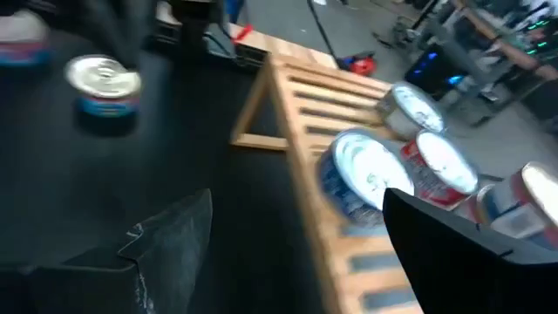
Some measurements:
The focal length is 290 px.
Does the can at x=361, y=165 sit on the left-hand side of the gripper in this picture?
No.
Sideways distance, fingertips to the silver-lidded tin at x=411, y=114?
0.146 meters to the right.
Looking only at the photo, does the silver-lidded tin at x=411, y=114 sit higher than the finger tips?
Yes.
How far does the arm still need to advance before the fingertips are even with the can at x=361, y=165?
0.124 meters.
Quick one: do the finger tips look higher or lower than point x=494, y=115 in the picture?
Lower.
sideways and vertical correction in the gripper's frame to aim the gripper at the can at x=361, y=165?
0.059 meters to the right / 0.036 meters down.
